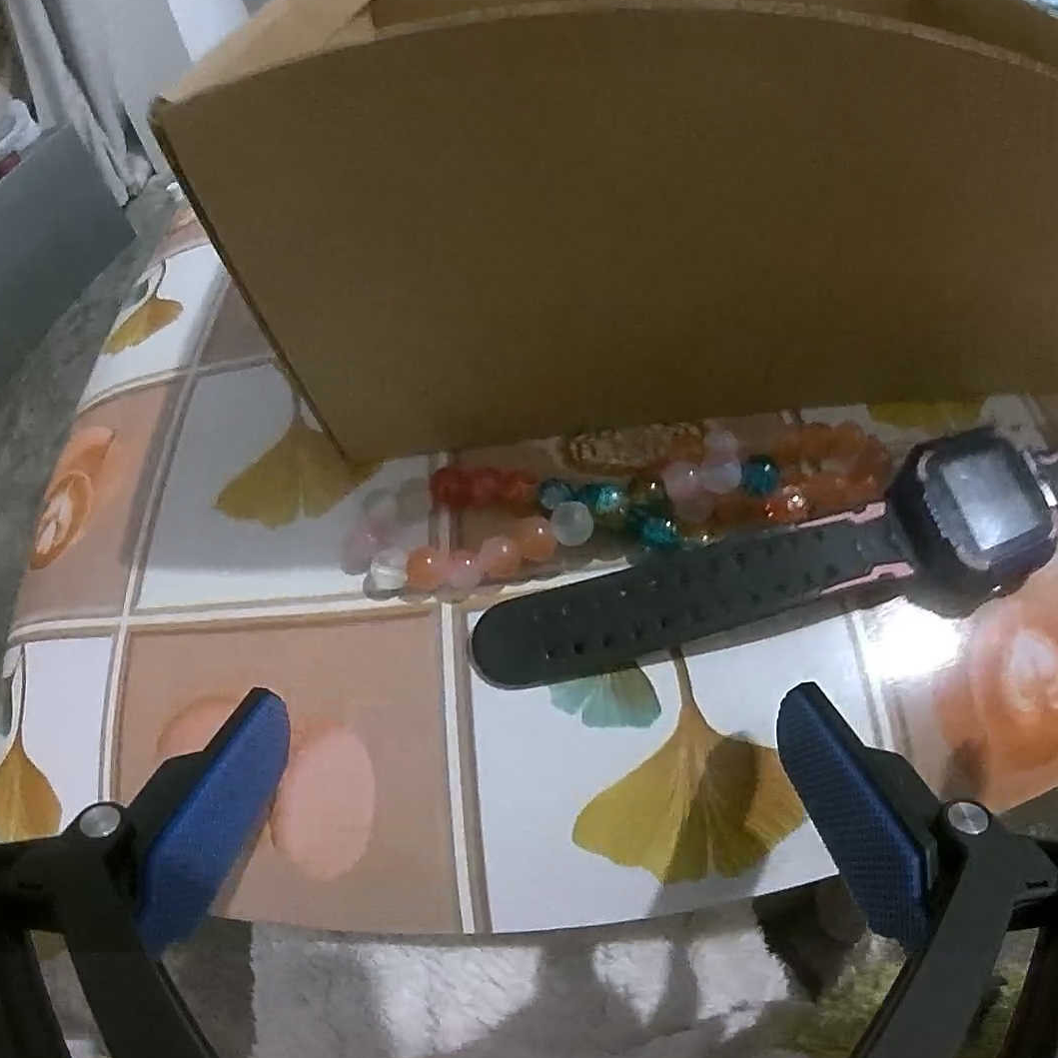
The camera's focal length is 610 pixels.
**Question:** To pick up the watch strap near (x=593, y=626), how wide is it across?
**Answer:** 20 millimetres.

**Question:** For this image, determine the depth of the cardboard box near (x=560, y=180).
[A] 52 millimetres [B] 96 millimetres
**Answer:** [B]

